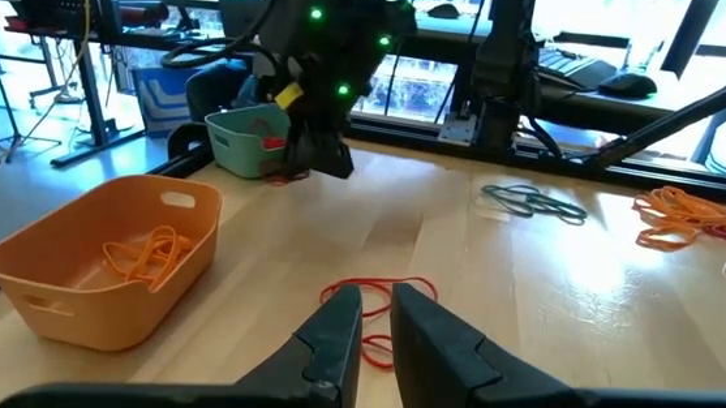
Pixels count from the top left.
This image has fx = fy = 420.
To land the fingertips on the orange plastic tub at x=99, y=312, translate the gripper 0.146 m left, 0.072 m down and 0.115 m forward.
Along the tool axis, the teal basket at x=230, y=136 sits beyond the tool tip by 0.406 m.
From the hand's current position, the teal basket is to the left.
